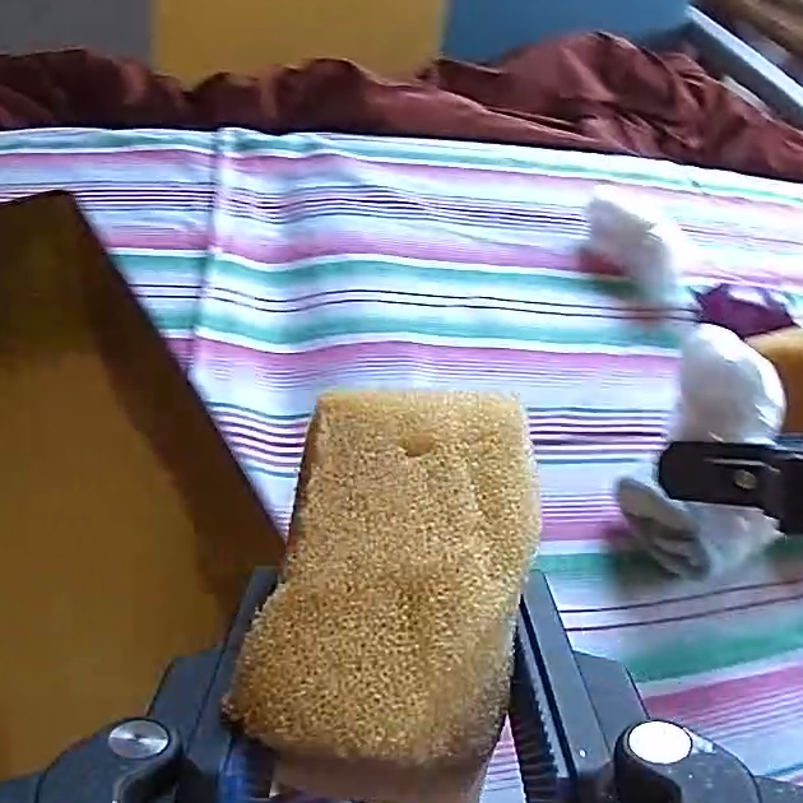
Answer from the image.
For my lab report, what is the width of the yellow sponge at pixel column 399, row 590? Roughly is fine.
3 centimeters.

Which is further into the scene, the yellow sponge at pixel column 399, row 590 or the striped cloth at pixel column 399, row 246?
The striped cloth.

